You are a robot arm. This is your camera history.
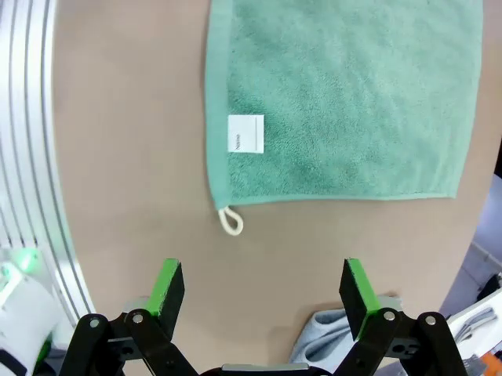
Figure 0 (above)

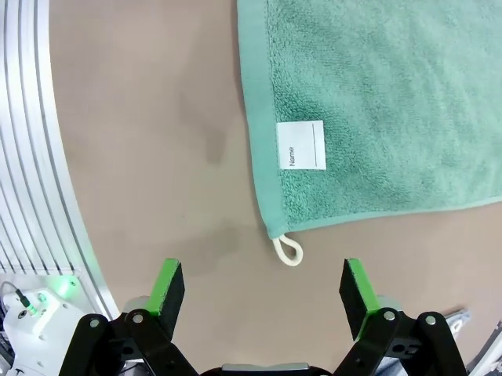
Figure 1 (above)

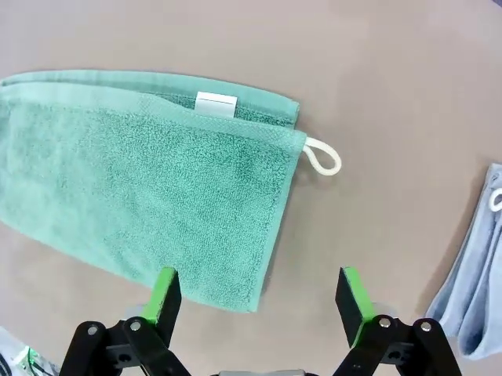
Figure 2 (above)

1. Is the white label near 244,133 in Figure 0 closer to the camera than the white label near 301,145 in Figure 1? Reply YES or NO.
NO
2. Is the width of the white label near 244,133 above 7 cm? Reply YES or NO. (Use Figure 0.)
NO
